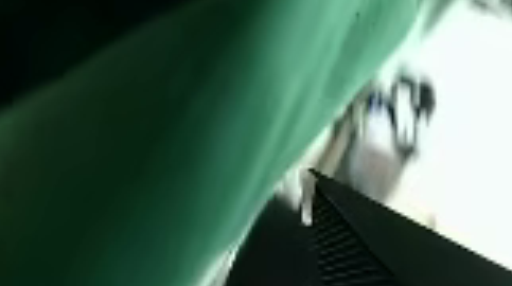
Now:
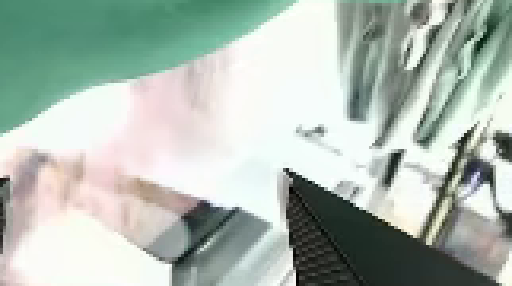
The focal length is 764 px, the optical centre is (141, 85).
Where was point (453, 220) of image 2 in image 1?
[349, 153]
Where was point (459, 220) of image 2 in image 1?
[355, 153]
